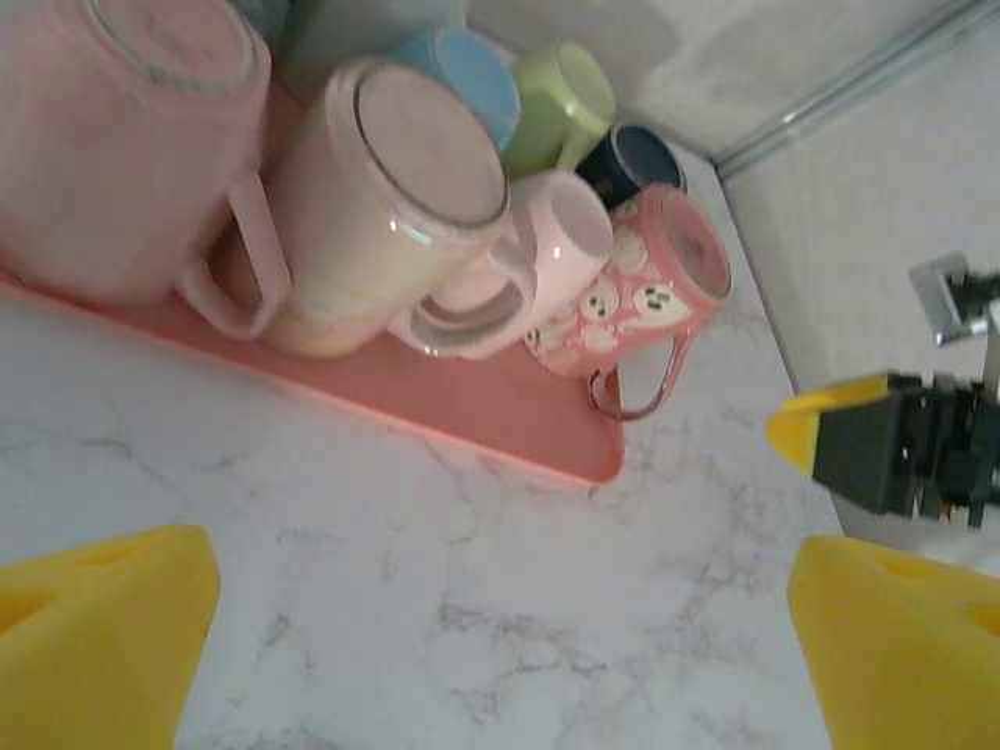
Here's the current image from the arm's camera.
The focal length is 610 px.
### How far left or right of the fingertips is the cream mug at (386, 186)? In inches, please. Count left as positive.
1.6

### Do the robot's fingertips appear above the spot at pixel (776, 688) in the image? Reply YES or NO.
YES.

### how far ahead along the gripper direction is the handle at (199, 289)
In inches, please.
6.4

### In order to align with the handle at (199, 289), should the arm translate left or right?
left

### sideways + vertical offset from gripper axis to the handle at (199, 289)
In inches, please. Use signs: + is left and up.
(5.0, -0.8)

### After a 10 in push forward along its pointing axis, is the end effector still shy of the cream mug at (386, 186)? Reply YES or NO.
NO.

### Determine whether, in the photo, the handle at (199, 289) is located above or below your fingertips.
Above.

